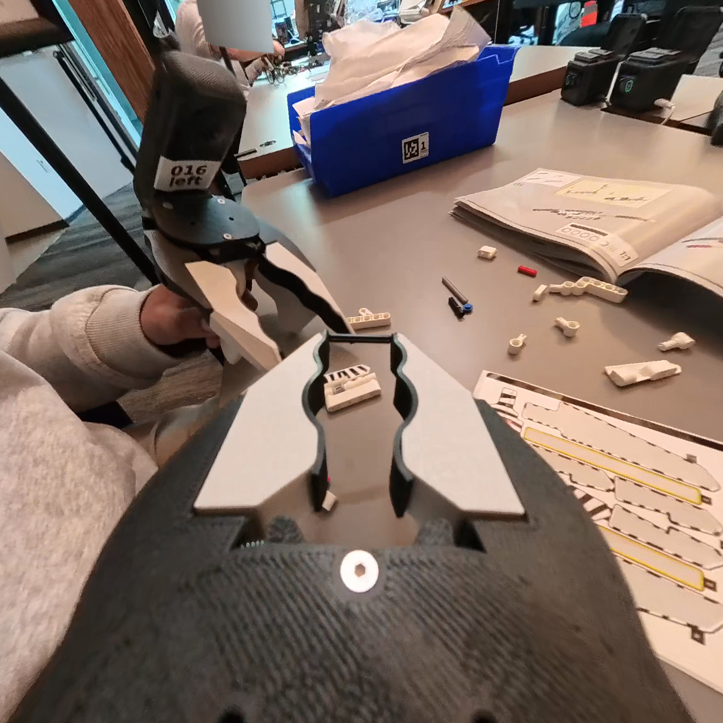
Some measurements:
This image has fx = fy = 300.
> Need depth of the spot at pixel (266, 419) from the camera. Use metres. A rough figure will do.
0.08
> Check whether the spot at pixel (690, 621) lies at a greater depth than the spot at pixel (224, 383).
no
> In terms of depth, which comes first from the camera: the spot at pixel (557, 467) or the spot at pixel (689, 291)?
spot at pixel (557, 467)
